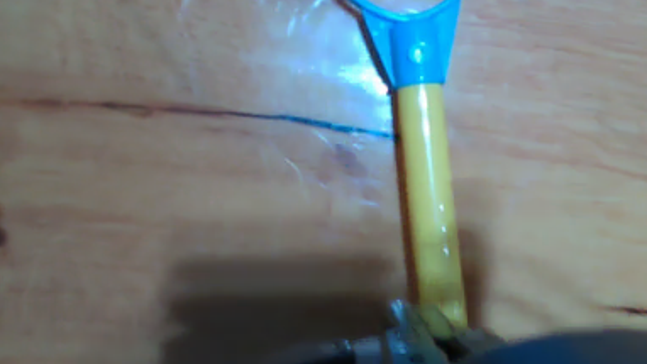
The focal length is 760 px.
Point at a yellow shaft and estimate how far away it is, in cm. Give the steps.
Location: (422, 126)
Edge pixels: (407, 210), (452, 205)
Apparent span = sqrt((452 - 407)^2 + (210 - 205)^2) = 45 px
Physical span: about 1.9 cm
Distance = focal length * physical span / apparent span = 760 * 1.9 / 45 = 32.1 cm
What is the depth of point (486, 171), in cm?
34.4
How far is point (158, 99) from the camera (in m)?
0.35
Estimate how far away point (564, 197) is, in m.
0.34
